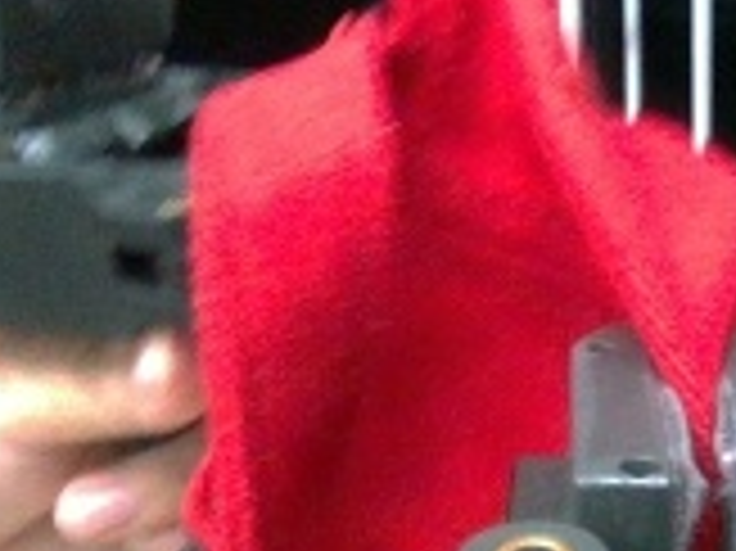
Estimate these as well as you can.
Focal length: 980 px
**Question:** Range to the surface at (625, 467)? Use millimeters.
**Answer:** 77 mm.

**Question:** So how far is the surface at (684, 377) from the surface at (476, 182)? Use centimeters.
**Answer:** 5.9 cm.

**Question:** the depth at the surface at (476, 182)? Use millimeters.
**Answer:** 143 mm.

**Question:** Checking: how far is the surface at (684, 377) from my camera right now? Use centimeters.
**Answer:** 9.1 cm.

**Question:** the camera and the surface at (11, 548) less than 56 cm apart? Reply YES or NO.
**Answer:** YES.

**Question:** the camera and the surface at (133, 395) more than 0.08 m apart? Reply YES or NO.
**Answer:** YES.

